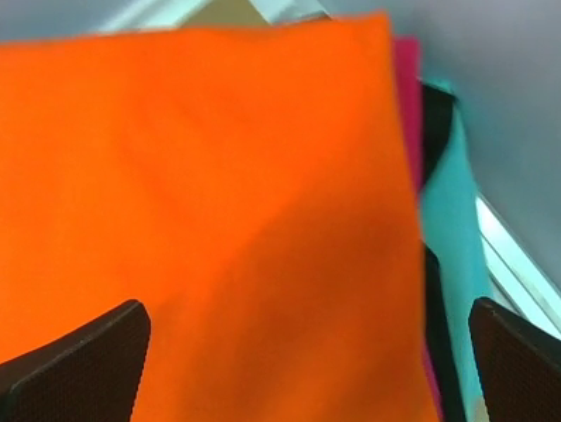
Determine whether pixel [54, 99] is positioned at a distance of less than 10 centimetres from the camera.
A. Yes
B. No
B
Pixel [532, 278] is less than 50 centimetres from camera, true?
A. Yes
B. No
A
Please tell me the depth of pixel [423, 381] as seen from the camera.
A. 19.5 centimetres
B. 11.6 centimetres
A
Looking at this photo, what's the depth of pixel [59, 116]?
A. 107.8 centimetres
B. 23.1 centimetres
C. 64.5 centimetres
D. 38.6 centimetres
B
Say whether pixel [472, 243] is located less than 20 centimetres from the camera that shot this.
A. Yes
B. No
B
